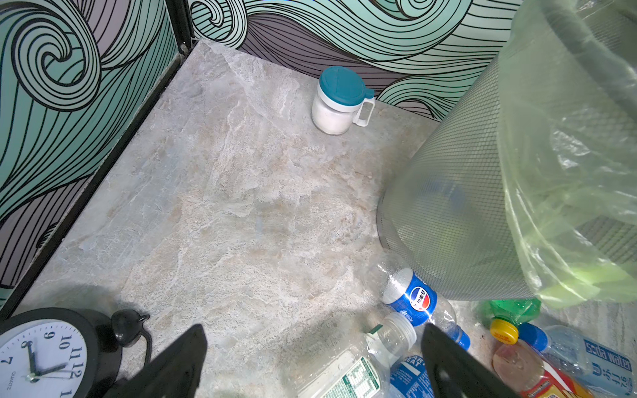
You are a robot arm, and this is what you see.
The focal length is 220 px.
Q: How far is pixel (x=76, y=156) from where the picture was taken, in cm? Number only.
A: 31.5
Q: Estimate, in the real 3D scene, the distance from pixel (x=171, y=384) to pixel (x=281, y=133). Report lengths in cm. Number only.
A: 38.4
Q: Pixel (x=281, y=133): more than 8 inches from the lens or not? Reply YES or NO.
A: YES
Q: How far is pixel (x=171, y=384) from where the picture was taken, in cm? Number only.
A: 6.9
